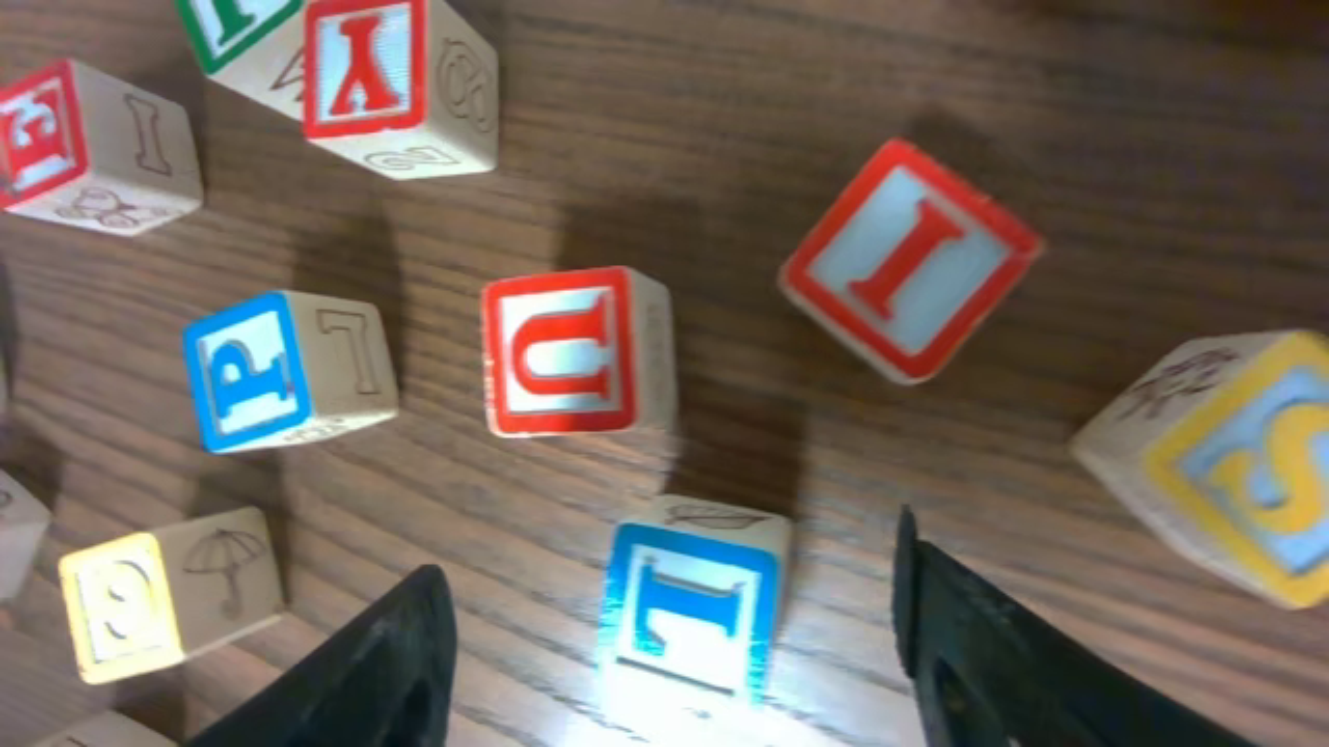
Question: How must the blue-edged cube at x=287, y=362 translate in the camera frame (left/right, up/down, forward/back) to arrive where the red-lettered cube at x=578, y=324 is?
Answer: 6.3 centimeters to the right, then 0.7 centimeters up, then 1.7 centimeters back

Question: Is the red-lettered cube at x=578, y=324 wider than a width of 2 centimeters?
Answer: Yes

